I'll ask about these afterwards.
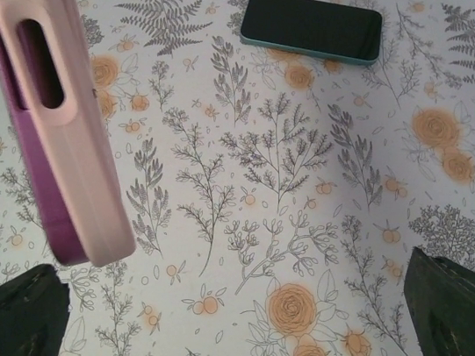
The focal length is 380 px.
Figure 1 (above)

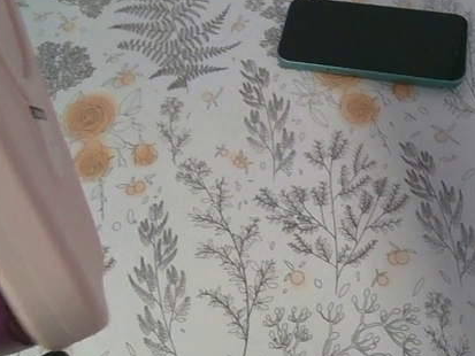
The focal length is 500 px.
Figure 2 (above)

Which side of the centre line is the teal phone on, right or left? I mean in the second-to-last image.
right
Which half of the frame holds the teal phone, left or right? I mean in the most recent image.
right
